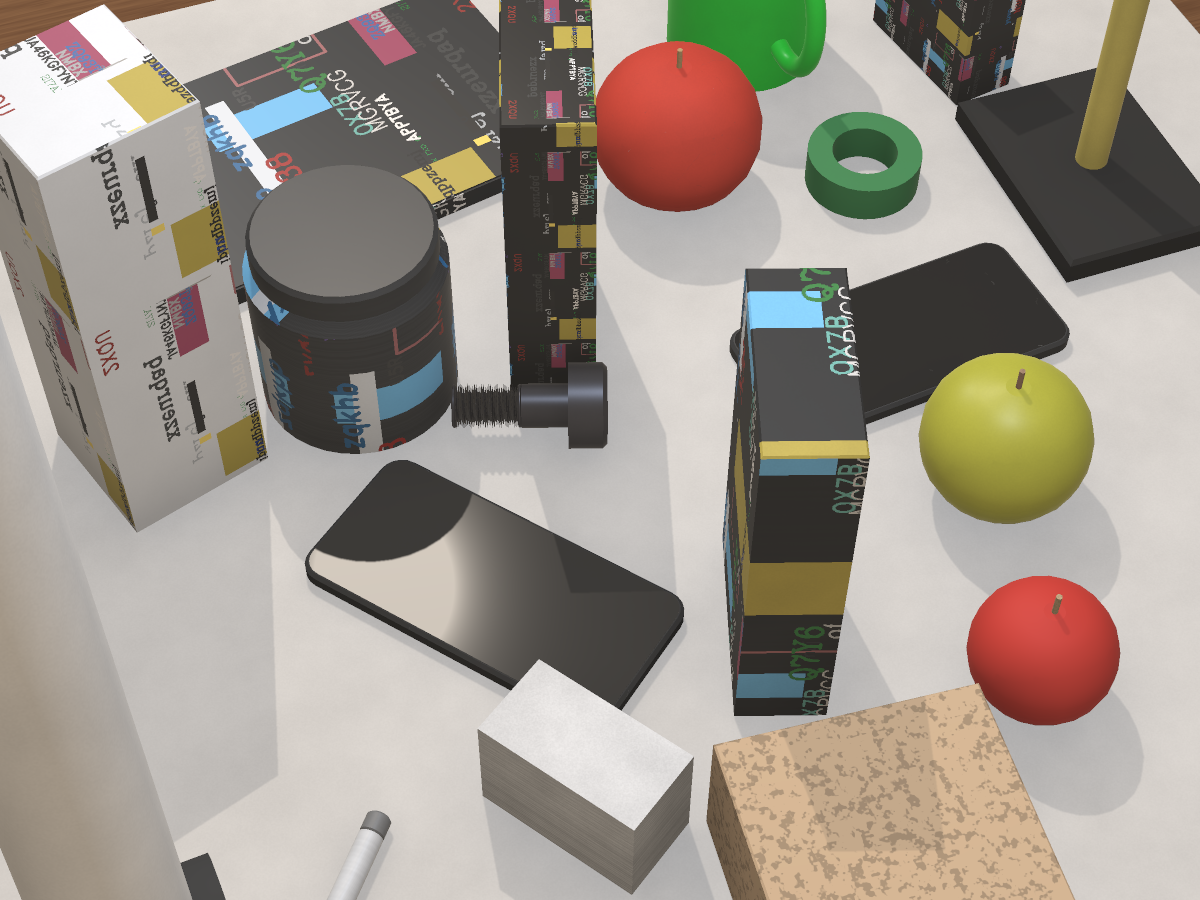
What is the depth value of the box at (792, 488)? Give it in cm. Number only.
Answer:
73.1
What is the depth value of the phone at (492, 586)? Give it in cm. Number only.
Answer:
87.8
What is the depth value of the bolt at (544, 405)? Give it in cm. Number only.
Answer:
91.6
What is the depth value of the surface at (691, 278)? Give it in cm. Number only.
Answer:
100.0
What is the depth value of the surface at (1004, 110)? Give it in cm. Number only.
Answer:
105.2
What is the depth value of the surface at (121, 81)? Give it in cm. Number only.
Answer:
77.1
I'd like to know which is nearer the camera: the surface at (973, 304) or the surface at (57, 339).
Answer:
surface at (57, 339)
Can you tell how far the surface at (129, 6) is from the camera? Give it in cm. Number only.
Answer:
249.4
